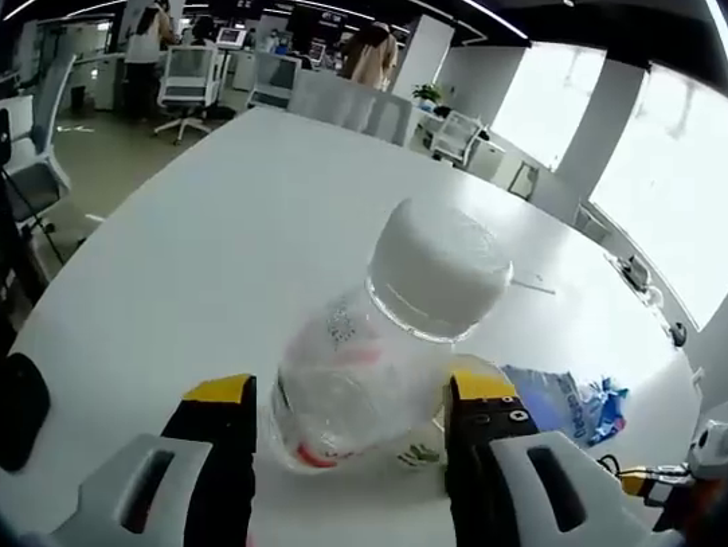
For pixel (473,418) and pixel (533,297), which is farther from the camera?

Pixel (533,297), it's more distant.

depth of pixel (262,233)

0.31 m, roughly.

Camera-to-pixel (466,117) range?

About 2.66 m from the camera.

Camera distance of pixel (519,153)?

Approximately 3.13 m.

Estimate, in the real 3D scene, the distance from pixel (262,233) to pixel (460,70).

My estimate is 6.35 m.

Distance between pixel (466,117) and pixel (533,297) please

That's roughly 2.96 m.

